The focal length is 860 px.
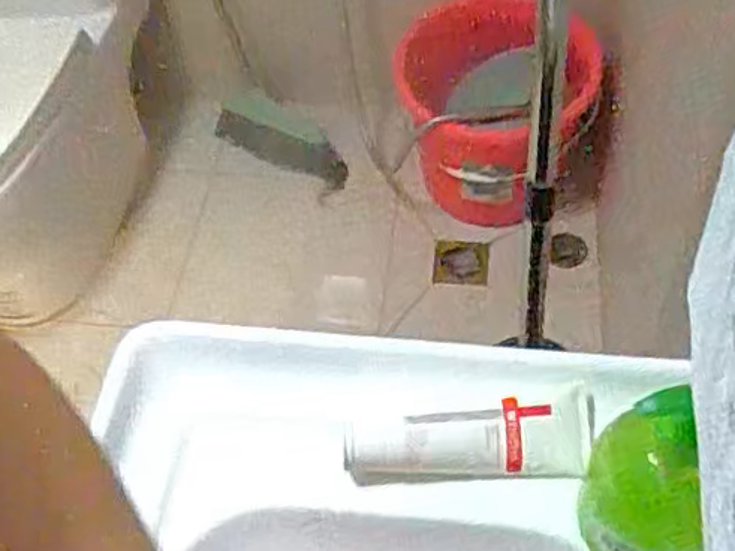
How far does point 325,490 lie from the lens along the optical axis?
579mm

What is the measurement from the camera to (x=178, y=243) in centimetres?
216.2

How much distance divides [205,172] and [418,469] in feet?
5.312

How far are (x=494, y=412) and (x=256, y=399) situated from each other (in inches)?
6.62

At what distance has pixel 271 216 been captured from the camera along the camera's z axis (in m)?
2.117

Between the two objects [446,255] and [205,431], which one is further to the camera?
[446,255]

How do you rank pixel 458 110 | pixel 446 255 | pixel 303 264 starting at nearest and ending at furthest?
pixel 458 110
pixel 446 255
pixel 303 264

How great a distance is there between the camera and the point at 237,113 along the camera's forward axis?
1.981 m

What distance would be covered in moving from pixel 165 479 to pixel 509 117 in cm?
125.0

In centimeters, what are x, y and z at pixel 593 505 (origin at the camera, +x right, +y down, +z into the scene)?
(13.6, 13.8, 52.2)

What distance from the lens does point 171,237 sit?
2.136 metres

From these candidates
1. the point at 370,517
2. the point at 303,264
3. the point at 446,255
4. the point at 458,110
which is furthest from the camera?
the point at 303,264

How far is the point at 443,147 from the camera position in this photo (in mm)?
1804

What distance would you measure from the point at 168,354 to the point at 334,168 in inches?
55.23

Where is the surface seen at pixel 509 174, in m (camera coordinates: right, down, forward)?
(0.296, -0.210, 1.795)

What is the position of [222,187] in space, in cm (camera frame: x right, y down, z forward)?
(-35.3, -21.3, 210.4)

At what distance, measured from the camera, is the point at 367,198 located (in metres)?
1.999

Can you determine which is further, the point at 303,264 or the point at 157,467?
the point at 303,264

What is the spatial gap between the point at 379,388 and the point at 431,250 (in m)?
1.405

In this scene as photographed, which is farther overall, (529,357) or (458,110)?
(458,110)

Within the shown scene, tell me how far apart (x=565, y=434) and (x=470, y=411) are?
68mm

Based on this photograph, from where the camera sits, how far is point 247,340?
24.46 inches

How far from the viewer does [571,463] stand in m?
0.587
